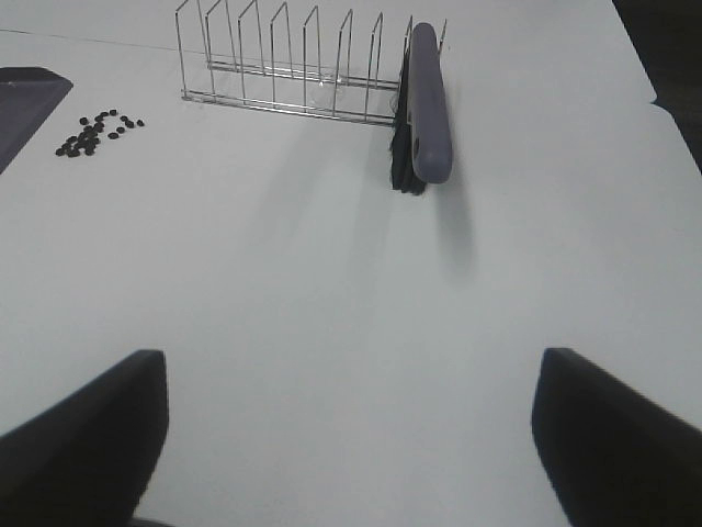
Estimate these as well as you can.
How far ahead of your fingertips is the handle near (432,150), counting only the way the gripper faces?
[A] 28 cm [B] 157 cm [C] 50 cm [D] 88 cm
=> A
distance left right from fingers to the handle?
[A] right 6 cm [B] left 6 cm
=> A
